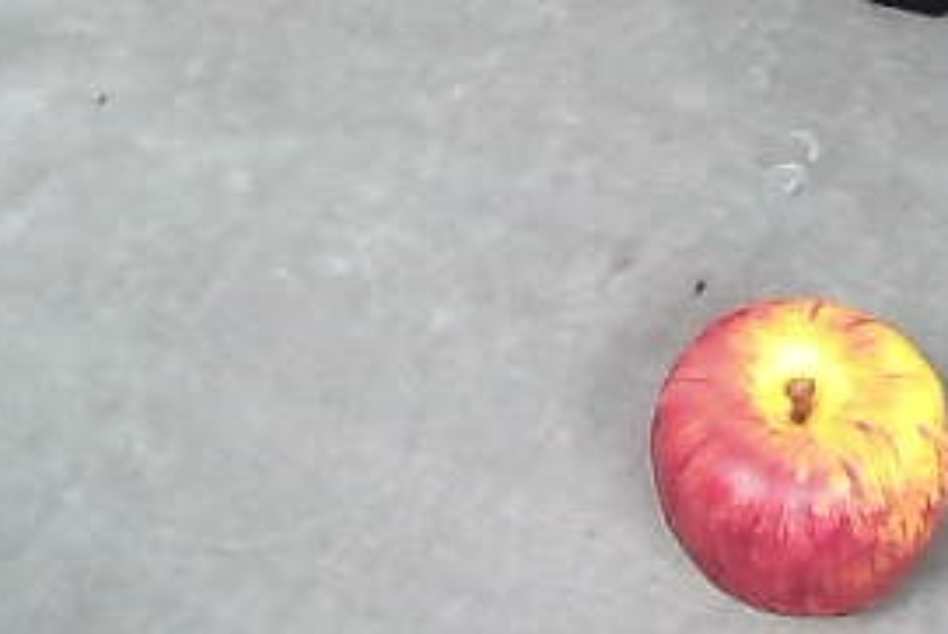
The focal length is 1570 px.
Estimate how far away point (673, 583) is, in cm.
41.4
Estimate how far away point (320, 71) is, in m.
0.52
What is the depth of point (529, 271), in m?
0.47
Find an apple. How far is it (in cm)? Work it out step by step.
Pixel: (806, 439)
Edges: (802, 302), (802, 614)
Size in pixels = 614 - 302 = 312 px
Actual size ≈ 7.4 cm
Depth = focal length · actual size / size in pixels = 1570 · 7.4 / 312 = 37.2 cm
